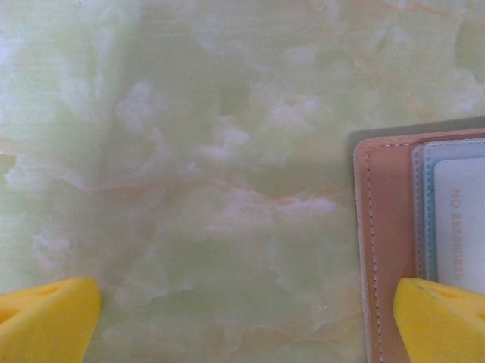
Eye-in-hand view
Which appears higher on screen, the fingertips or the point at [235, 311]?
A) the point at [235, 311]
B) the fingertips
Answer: B) the fingertips
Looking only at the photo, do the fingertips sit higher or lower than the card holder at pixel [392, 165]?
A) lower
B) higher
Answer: A) lower
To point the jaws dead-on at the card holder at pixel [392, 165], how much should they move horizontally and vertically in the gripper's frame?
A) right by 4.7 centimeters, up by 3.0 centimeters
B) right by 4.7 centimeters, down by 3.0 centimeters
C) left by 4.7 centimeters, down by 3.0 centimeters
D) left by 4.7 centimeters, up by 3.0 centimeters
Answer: A) right by 4.7 centimeters, up by 3.0 centimeters
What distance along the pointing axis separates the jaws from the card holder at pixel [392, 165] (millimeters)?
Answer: 18 millimeters
